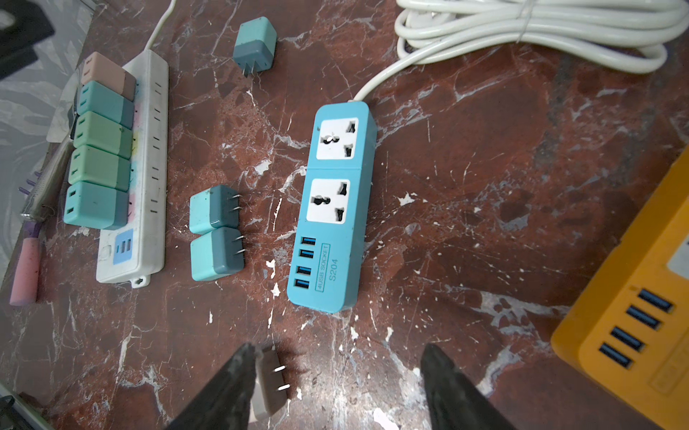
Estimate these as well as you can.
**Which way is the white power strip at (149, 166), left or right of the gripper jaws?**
left

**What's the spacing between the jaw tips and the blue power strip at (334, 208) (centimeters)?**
11.2

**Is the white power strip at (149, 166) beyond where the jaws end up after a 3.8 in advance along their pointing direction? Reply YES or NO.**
YES

